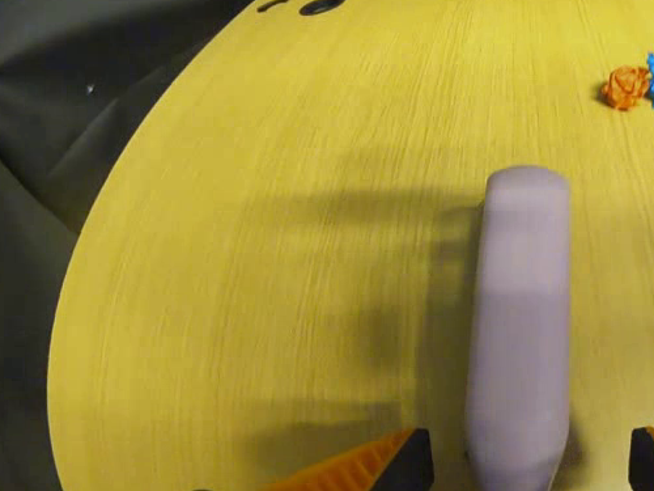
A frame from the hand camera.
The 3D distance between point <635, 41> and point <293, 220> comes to 33.4 centimetres.
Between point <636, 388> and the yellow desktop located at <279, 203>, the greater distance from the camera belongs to the yellow desktop located at <279, 203>.
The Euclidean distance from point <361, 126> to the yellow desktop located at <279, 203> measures 8.5 centimetres.
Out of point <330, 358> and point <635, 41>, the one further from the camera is point <635, 41>.
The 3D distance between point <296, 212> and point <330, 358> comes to 10.5 centimetres.
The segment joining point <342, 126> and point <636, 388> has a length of 26.6 centimetres.
